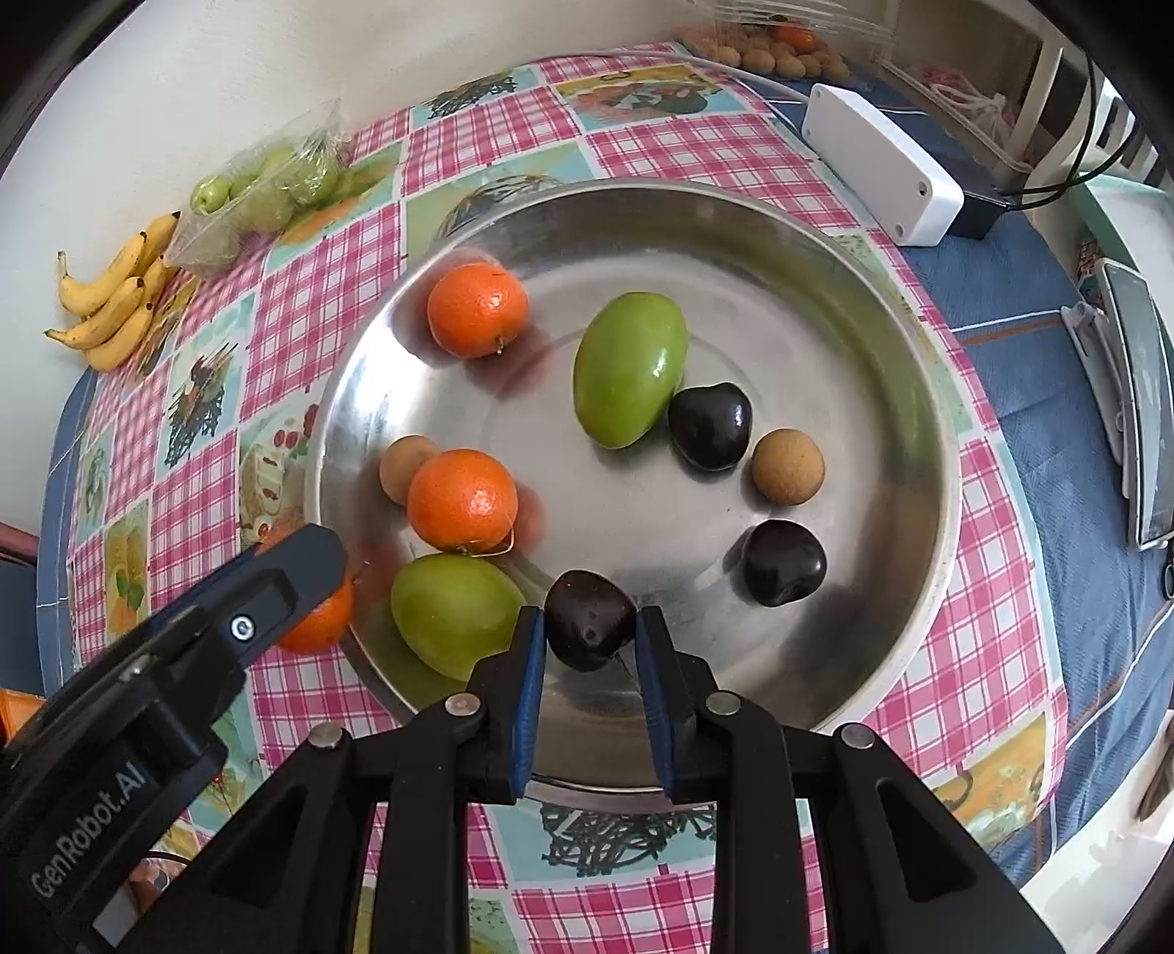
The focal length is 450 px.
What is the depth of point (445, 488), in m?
0.138
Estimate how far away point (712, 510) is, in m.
0.155
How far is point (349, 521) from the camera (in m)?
0.158
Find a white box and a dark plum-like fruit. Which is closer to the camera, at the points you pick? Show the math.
White box: pixel (880, 172), depth ≈ 14.9 cm
Dark plum-like fruit: pixel (588, 621), depth ≈ 11.7 cm
Compare the depths: 11.7 < 14.9
Closer to the camera: dark plum-like fruit
